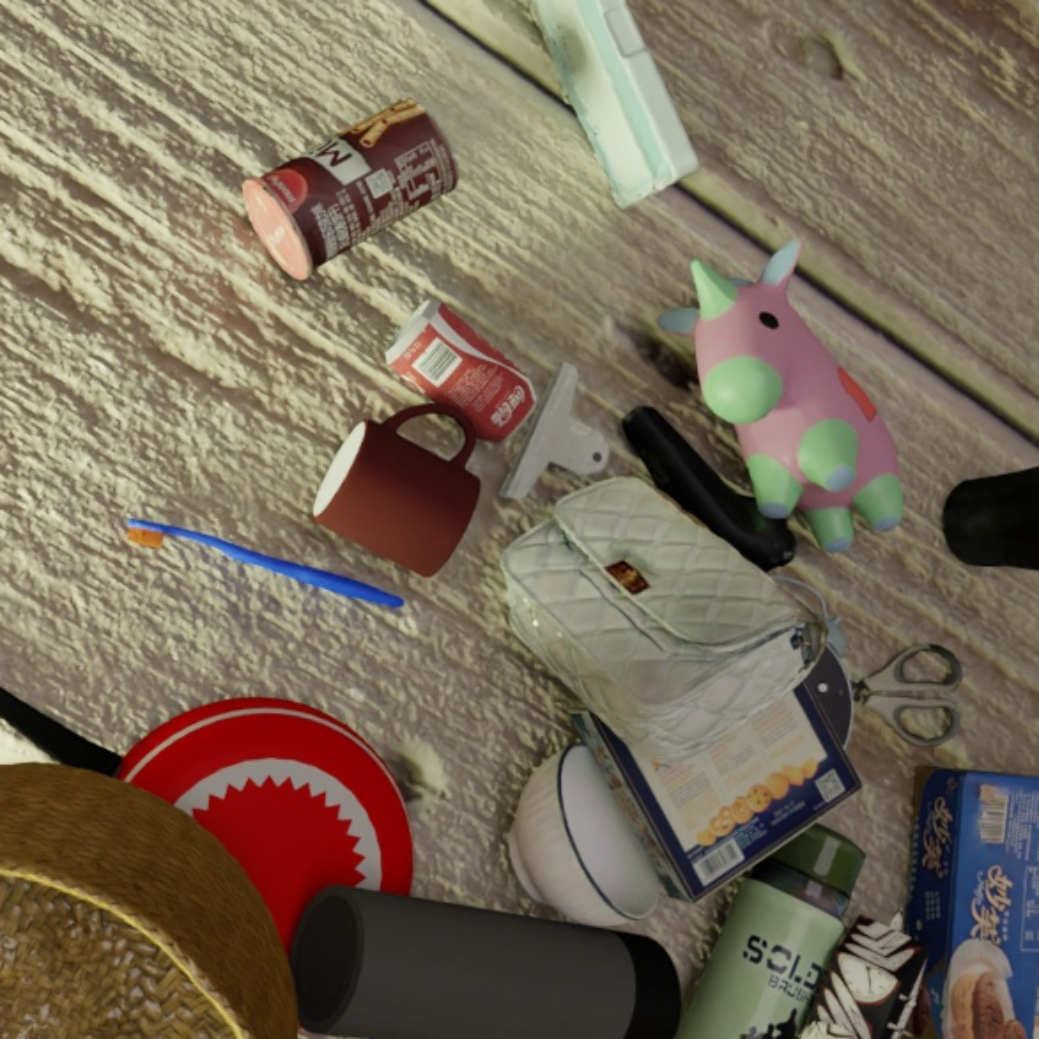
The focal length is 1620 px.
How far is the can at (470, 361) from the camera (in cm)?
106.4
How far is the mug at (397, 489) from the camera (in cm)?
103.3
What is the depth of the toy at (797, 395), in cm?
112.5
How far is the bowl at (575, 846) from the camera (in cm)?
104.7
